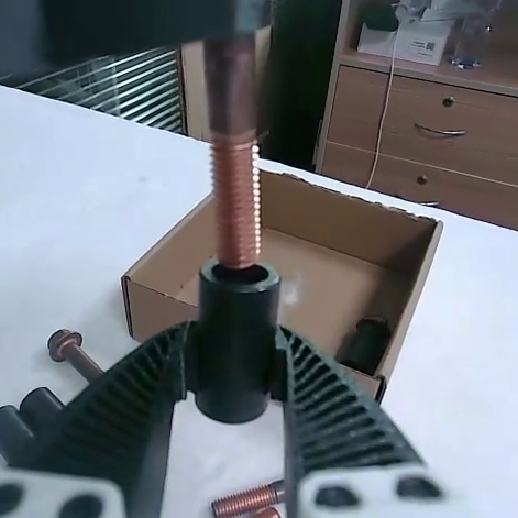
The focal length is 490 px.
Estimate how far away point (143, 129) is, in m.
0.528
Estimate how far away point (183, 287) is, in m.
0.341
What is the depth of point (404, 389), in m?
0.294
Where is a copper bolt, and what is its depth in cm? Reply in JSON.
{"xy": [65, 341], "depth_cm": 28.8}
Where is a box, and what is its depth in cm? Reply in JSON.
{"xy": [421, 41], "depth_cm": 99.0}
